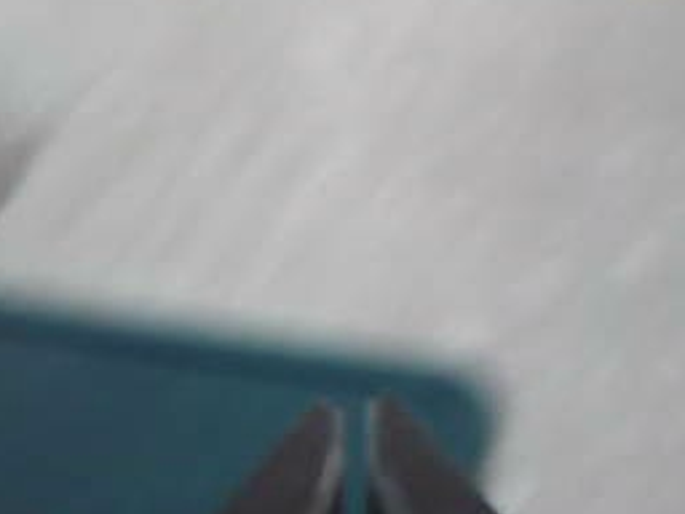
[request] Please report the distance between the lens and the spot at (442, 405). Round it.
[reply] 0.46m.
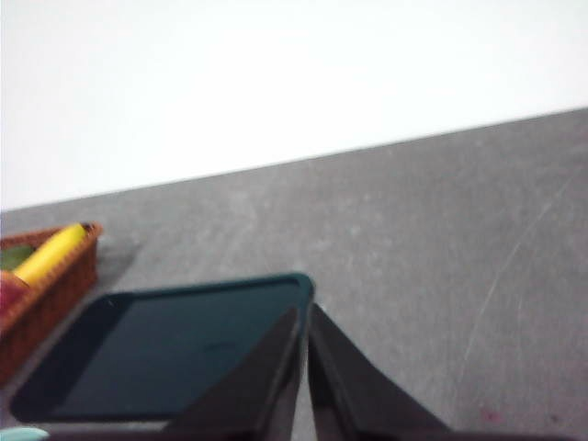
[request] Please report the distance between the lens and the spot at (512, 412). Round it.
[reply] 0.27m.
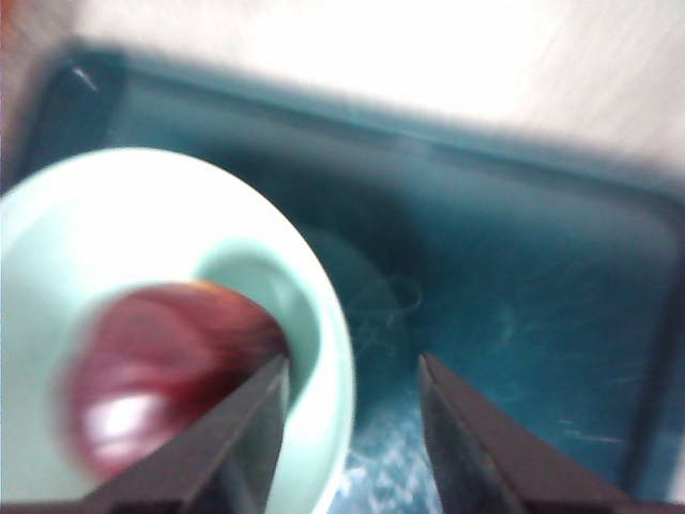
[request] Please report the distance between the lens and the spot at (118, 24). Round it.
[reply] 0.22m.
